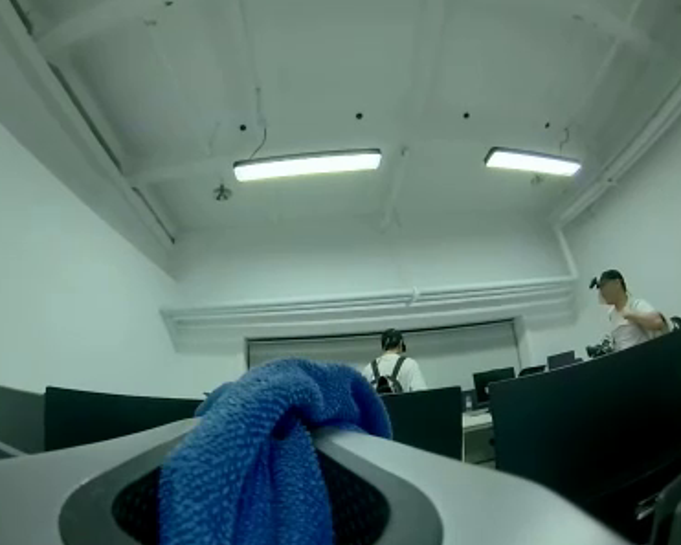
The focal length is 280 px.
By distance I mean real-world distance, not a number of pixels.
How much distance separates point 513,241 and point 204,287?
13.060 ft

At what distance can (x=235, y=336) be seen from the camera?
2986 millimetres

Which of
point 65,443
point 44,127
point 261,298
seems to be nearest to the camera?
point 65,443

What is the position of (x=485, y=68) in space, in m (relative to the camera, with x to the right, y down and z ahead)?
(1.320, -1.700, 2.074)

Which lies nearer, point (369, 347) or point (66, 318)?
point (66, 318)

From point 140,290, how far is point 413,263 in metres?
3.022

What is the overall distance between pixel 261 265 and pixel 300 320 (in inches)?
32.47

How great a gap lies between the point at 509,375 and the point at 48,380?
3986mm

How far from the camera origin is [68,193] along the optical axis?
1331 millimetres

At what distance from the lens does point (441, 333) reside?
11.093 ft

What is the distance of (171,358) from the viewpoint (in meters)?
2.625

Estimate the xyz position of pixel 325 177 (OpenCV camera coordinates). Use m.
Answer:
(-0.134, -1.037, 2.974)

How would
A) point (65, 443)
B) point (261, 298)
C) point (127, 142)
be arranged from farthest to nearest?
point (261, 298) → point (127, 142) → point (65, 443)

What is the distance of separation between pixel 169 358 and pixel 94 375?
1224mm

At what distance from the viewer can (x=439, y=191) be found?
3.302 metres

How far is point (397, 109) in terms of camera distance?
2420 mm

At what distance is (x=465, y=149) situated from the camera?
111.28 inches

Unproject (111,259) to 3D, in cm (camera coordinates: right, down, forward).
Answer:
(-186.9, -13.0, 178.4)

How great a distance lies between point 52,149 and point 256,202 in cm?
216.6

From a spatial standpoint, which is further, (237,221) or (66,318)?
(237,221)

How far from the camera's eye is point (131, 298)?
6.614 feet

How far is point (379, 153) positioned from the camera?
7.010 feet

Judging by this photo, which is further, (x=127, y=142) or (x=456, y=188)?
(x=456, y=188)
